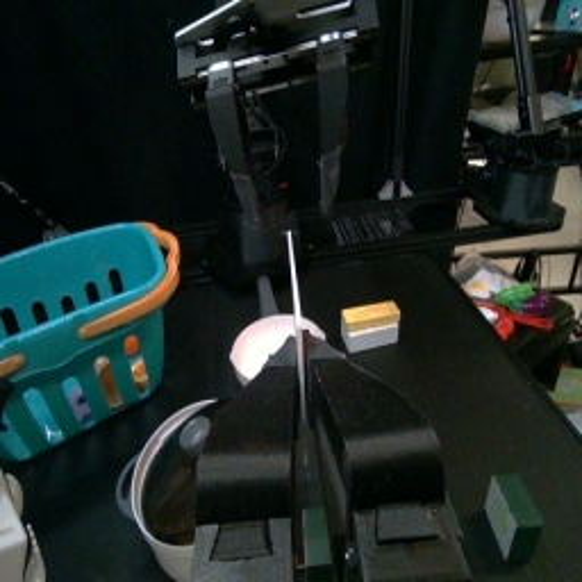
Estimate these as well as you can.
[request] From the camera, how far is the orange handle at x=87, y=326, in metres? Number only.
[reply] 0.326
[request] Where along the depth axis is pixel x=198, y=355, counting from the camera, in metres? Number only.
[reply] 0.453
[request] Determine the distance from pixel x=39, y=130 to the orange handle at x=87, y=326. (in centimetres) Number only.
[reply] 51.5
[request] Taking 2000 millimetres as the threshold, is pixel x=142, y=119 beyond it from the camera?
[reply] no
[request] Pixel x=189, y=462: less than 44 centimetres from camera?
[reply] yes
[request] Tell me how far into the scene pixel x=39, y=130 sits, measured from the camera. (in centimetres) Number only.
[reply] 66.9
